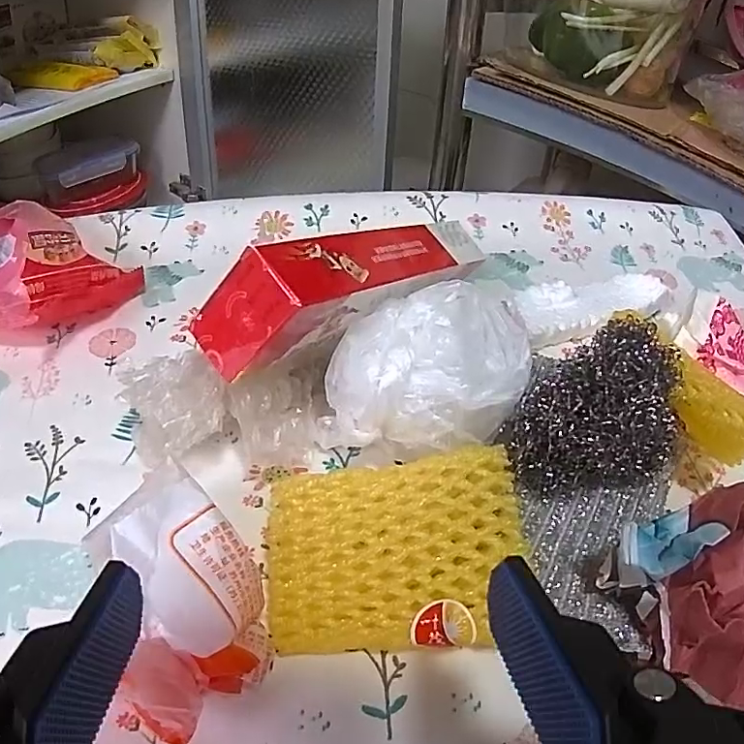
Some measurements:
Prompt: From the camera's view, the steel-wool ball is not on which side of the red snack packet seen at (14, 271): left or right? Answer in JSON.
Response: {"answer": "left"}

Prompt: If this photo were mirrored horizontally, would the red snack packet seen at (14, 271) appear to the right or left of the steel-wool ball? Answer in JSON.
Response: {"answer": "right"}

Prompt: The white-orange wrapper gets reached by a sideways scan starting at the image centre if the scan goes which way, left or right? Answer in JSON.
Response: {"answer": "left"}

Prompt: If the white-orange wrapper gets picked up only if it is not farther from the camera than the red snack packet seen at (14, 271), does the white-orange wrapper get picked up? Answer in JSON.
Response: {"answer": "yes"}

